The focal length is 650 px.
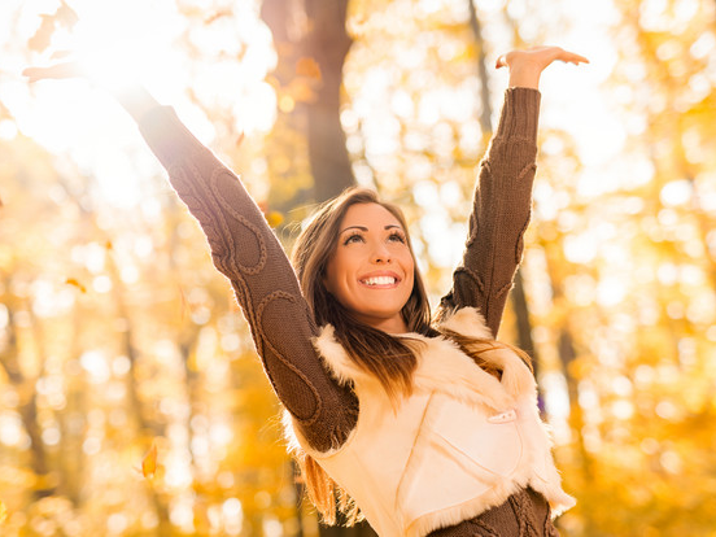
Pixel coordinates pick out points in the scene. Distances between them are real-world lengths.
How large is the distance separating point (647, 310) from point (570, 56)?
11.6 metres

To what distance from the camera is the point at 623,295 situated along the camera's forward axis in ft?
39.1

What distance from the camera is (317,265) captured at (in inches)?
87.2

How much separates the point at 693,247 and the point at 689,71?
97.6 inches

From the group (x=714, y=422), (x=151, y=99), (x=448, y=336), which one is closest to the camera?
(x=151, y=99)

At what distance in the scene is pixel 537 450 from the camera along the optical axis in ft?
6.39

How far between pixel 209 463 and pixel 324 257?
8.03 metres

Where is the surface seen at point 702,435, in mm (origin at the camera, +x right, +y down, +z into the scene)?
(3325, 1611, 6432)

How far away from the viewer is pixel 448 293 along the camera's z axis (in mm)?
2543

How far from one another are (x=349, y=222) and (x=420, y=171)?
16.7ft

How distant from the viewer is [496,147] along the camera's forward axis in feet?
7.79

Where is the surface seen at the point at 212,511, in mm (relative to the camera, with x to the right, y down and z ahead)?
(-1648, 2744, 7283)

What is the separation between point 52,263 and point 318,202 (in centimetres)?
588

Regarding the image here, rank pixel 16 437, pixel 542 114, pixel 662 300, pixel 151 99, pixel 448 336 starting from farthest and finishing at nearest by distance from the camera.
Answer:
pixel 16 437 → pixel 662 300 → pixel 542 114 → pixel 448 336 → pixel 151 99

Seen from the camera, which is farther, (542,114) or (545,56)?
(542,114)

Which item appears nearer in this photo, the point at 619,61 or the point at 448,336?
the point at 448,336

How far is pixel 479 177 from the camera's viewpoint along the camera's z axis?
8.03 feet

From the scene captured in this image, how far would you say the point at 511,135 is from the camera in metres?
2.34

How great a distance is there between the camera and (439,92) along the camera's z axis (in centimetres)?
963

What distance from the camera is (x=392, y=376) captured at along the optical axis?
1832 mm

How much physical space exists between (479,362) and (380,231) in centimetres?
55

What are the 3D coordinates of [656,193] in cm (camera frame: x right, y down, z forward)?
(381, -95, 846)

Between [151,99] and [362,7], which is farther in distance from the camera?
[362,7]
